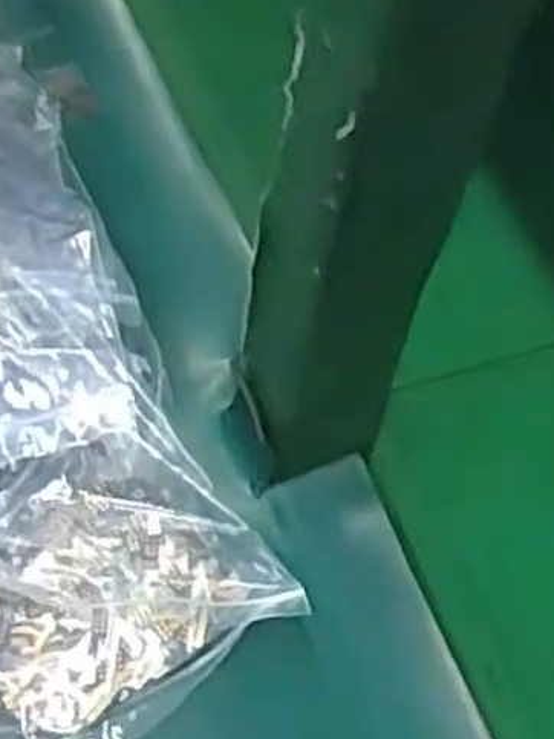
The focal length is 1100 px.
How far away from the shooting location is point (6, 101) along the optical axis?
555 millimetres

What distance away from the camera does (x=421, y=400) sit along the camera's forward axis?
0.53 m

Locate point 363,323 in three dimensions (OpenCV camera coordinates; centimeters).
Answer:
(3.0, -1.5, 41.8)

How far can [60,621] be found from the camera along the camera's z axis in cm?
41.7

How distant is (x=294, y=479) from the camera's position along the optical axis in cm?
47.0

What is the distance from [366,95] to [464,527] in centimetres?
23.9

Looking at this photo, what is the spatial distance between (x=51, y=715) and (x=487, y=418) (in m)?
0.24

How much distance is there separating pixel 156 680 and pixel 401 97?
0.22 metres

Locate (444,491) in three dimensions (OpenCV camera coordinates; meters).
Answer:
(0.075, 0.056, 0.511)

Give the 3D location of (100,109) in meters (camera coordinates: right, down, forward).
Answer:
(-0.098, -0.140, 0.631)

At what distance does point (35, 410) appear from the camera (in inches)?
16.57

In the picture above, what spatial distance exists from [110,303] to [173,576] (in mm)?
118

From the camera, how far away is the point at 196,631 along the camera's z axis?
1.369ft

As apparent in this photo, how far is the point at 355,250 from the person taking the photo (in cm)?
39.1

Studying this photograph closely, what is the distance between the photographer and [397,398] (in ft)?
1.74

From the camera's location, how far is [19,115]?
1.792 ft
